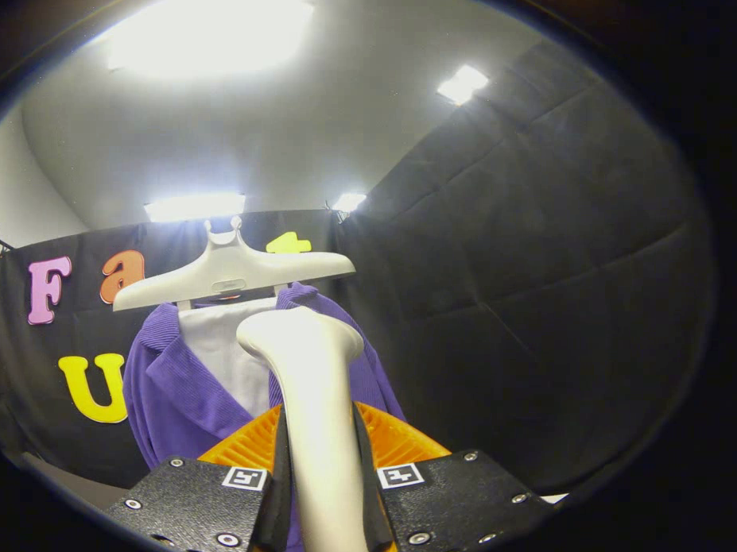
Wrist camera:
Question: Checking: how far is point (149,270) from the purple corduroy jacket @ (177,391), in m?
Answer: Roughly 0.820 m.

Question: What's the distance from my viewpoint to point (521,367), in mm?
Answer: About 505 mm from the camera.

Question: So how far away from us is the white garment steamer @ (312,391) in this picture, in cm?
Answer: Roughly 11.8 cm from the viewpoint.

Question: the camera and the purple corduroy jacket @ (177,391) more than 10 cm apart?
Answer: Yes.

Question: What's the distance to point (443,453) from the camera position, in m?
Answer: Approximately 0.077 m.

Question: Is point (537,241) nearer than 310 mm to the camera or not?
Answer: No.

